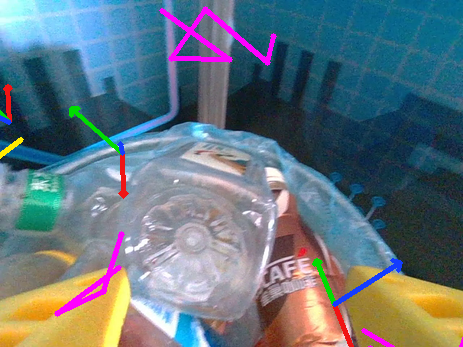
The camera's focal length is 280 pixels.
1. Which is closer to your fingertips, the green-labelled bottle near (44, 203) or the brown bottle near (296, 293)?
brown bottle
